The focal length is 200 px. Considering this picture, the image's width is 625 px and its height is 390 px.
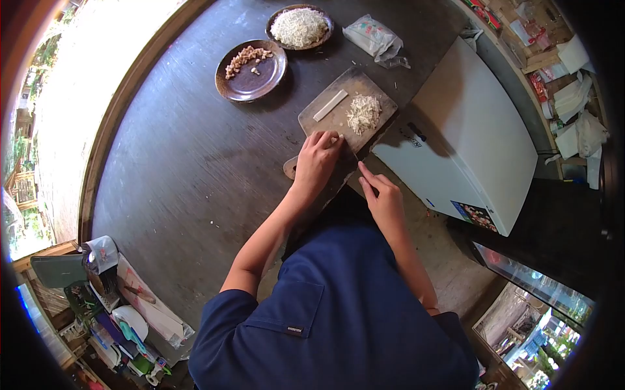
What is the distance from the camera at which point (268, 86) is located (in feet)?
1.450

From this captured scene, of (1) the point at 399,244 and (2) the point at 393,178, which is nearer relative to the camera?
(1) the point at 399,244

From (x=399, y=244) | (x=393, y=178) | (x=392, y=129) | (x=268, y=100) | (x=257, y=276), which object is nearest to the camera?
(x=399, y=244)

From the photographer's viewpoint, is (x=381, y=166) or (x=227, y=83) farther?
(x=381, y=166)

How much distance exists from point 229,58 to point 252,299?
0.592 metres

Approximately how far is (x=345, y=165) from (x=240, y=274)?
0.350 meters

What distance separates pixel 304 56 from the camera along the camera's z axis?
1.477 ft

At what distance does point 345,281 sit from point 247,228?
0.991ft

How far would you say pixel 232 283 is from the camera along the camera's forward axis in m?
0.351

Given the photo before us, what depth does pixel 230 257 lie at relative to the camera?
0.506 metres

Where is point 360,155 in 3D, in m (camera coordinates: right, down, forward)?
(0.123, -0.078, 0.471)

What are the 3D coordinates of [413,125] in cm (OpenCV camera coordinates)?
(39.2, -23.6, 66.2)

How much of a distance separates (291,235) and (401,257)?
0.875 feet

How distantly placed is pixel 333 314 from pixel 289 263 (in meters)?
0.203

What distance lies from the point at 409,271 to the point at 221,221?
47.3cm

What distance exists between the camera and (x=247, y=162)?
1.563 feet

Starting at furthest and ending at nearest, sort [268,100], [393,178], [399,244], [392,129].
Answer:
[393,178] > [392,129] > [268,100] > [399,244]

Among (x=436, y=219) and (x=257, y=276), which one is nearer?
(x=257, y=276)

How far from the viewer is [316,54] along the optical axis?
451mm

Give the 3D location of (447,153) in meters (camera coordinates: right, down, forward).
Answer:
(0.515, -0.130, 0.615)

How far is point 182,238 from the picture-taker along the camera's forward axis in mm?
502

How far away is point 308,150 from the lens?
0.412 meters

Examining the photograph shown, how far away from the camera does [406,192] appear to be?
4.747 ft
